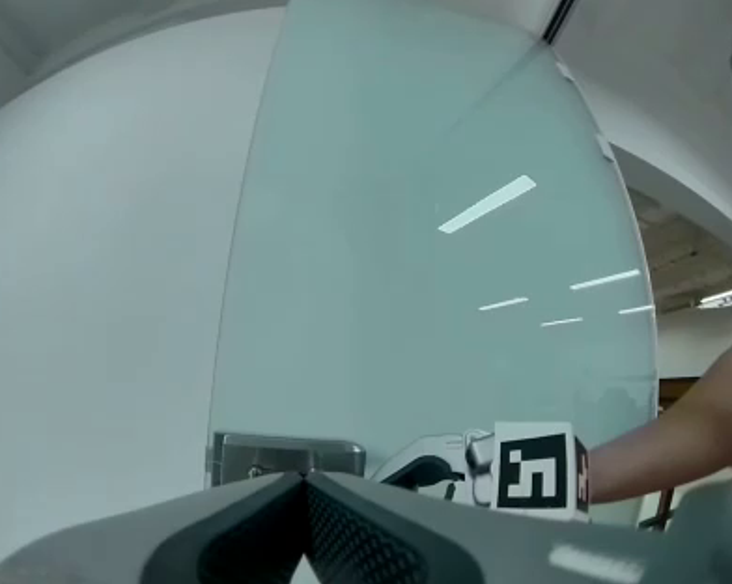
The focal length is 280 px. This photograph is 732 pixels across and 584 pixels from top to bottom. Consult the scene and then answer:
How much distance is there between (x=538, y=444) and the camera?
0.189m

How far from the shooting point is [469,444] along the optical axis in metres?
0.236

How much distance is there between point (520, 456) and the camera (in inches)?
7.54

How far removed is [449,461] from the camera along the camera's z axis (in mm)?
244

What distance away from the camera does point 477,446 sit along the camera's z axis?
0.228 m
